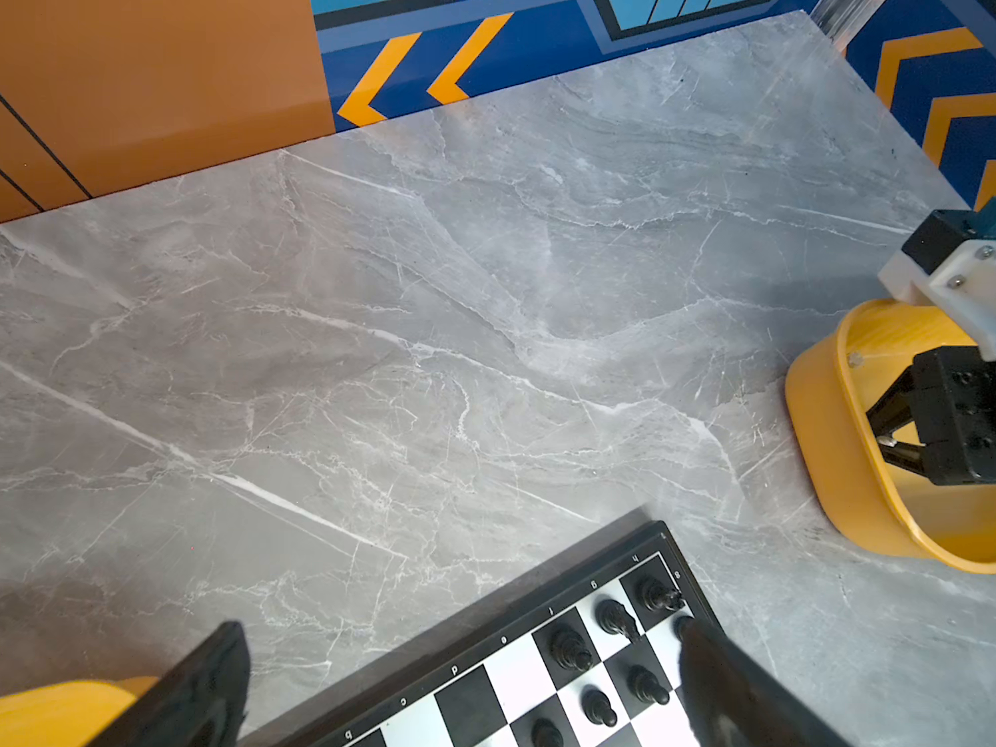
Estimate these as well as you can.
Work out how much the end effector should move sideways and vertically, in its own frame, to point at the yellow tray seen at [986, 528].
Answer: right 38.0 cm and down 14.1 cm
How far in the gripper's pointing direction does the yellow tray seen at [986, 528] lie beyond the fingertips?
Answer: ~18.3 cm
